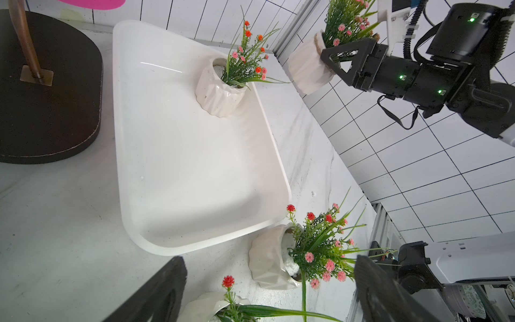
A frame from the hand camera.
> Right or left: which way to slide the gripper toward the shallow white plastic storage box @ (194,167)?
Left, judging by the image.
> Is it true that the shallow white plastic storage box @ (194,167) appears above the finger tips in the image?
Yes.
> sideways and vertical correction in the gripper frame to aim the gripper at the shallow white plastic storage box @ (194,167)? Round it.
The gripper should go 12 centimeters left and 7 centimeters down.
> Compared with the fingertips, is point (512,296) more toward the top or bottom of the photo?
Point (512,296) is nearer the bottom of the photo than the fingertips.
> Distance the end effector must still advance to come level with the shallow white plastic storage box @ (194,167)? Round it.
22 centimeters along the approach axis.
